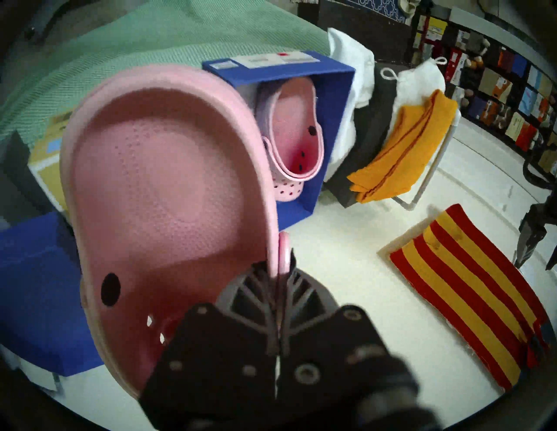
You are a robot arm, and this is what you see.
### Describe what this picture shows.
A black gripper holds a pink clog near an open blue box with another pink clog in it, with cloths hanging on a rack and a striped cloth on a white surface nearby.

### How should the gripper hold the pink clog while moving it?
Pinch its rim firmly but gently.

### What is the distance between the camera and the point at (x=440, y=355)?
32.9 cm

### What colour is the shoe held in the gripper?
The shoe in the gripper is pink.

### Estimate how far from the lens the deep royal-blue box at (x=334, y=135) is.
31.3 cm

### I want to know how far the point at (x=336, y=294) is from the camera.
41.5 cm

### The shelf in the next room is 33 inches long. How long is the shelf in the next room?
The shelf in the next room is 33 inches long.

### The point at (x=354, y=33) farther than the point at (x=393, y=161) by?
67.5 cm

